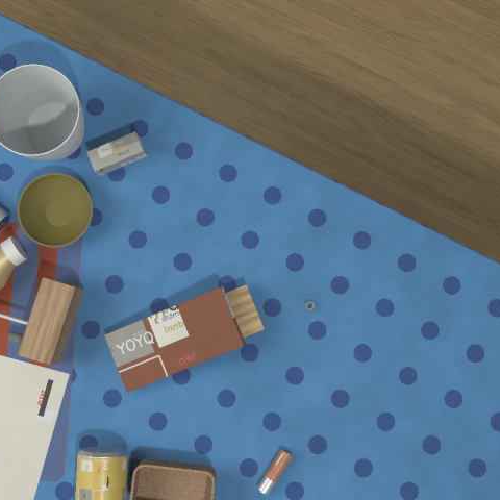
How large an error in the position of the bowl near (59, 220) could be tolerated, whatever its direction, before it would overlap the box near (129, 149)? About 0.020 m
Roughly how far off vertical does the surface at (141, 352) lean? About 80 degrees
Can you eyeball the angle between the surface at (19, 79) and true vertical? About 6 degrees
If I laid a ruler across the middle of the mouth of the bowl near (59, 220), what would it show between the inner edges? About 0.078 m
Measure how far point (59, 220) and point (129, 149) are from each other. About 0.115 m
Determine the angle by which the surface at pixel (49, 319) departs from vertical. About 90 degrees
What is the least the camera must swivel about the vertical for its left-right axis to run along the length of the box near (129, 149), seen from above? About 23 degrees
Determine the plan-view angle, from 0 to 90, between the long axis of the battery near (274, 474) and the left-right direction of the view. About 57 degrees
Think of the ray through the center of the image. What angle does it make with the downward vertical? About 5 degrees
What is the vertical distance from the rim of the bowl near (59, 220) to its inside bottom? About 0.023 m
